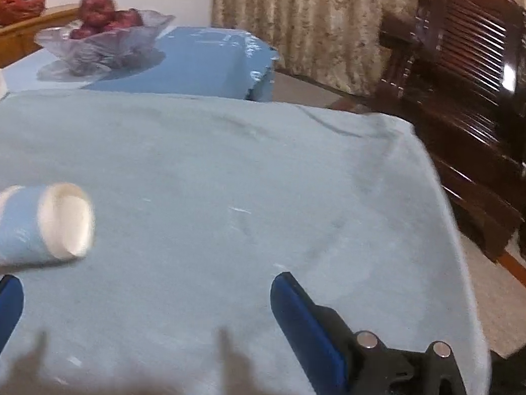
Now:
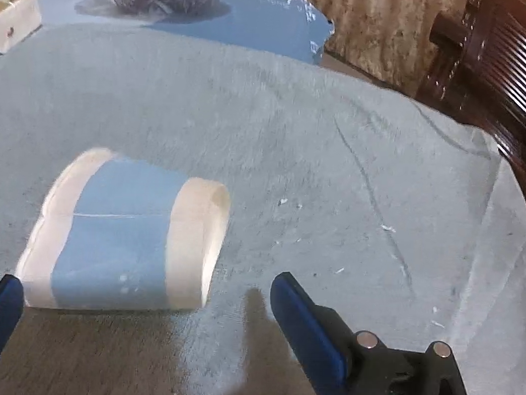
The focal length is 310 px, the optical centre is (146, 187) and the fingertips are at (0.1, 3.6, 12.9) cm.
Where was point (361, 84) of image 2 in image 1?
[244, 104]
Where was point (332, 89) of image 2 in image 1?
[215, 114]
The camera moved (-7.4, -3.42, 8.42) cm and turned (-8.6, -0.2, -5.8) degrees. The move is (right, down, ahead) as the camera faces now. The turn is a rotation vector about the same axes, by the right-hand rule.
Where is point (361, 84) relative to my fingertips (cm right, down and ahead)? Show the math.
Match in image 1: (244, 104)
Lens distortion: too large to triangulate
Estimated depth ≈ 22.2 cm
Right of the camera ≈ 19.7 cm
Down from the camera ≈ -9.4 cm
From the fingertips = (right, down, depth) − fingertips = (19.7, -9.4, 22.2) − (0.1, 3.6, 12.9) = (19.6, -13.0, 9.3) cm
Would closing now pinch that exact spot? no
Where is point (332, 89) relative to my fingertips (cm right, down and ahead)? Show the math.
Match in image 1: (215, 114)
Lens distortion: too large to triangulate
Estimated depth ≈ 22.0 cm
Right of the camera ≈ 15.9 cm
Down from the camera ≈ -8.3 cm
From the fingertips = (right, down, depth) − fingertips = (15.9, -8.3, 22.0) − (0.1, 3.6, 12.9) = (15.8, -11.9, 9.1) cm
Would closing now pinch that exact spot? no
